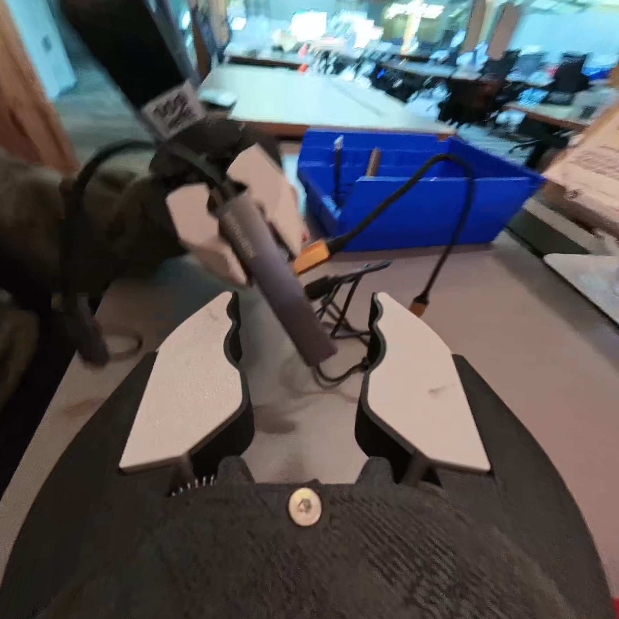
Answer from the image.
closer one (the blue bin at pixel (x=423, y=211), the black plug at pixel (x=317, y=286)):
the black plug
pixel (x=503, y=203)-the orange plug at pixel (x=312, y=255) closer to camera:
the orange plug at pixel (x=312, y=255)
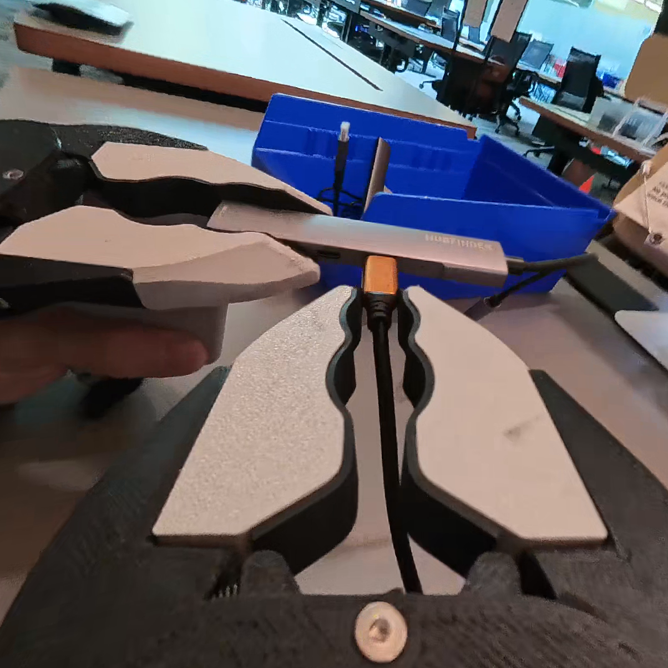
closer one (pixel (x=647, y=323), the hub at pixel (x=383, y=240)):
the hub at pixel (x=383, y=240)
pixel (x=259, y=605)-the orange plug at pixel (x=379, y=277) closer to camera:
pixel (x=259, y=605)
